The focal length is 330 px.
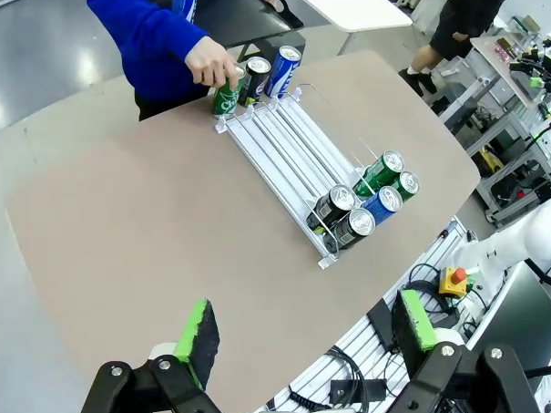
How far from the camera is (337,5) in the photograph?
46.09 inches

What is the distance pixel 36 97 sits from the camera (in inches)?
59.79

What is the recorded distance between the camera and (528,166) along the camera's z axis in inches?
86.81

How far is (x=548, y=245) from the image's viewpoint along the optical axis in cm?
60.4

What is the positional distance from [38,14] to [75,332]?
270.2 cm

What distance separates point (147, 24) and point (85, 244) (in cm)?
45.6

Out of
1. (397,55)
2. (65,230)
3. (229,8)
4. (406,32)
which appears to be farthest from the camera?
(406,32)

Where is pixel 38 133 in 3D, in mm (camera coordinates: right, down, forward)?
(-1285, -400, 1434)

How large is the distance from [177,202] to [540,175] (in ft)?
8.573

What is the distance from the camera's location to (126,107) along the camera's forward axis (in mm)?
1671

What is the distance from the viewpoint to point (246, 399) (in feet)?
1.605

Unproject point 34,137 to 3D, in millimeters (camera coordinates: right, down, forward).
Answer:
(-1305, -379, 1418)

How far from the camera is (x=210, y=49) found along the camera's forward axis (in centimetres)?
57.2

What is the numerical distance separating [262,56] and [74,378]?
6.162 ft

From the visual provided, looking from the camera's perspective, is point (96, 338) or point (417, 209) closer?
point (96, 338)

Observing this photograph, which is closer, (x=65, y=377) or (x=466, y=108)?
(x=65, y=377)

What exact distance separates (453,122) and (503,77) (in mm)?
660

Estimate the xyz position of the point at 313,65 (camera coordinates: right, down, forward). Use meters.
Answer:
(0.111, -0.414, 0.902)

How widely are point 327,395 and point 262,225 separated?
16.56 inches

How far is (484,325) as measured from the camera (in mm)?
799

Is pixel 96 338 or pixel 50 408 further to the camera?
pixel 50 408

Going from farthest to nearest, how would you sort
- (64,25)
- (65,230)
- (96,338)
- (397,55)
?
(397,55), (64,25), (65,230), (96,338)

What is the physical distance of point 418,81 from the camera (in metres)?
2.537
